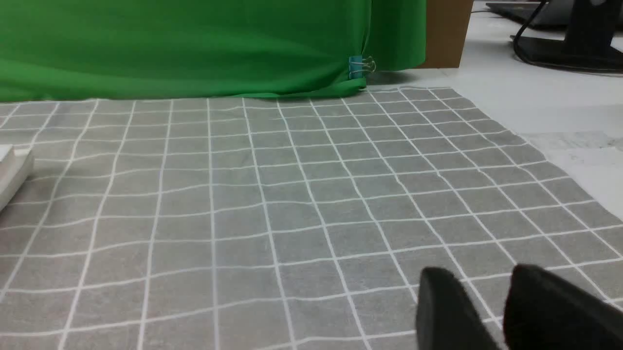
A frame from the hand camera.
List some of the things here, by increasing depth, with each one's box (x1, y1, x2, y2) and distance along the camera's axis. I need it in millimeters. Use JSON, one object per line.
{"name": "gray checkered cloth", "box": [0, 87, 623, 350], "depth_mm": 365}
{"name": "white plastic object", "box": [0, 144, 34, 210], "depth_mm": 399}
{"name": "green cloth", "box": [0, 0, 425, 101], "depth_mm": 556}
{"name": "blue binder clip", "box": [348, 55, 365, 80], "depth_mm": 627}
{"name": "brown cardboard box", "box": [417, 0, 473, 68], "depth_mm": 708}
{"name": "black monitor stand", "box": [517, 0, 623, 71], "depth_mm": 771}

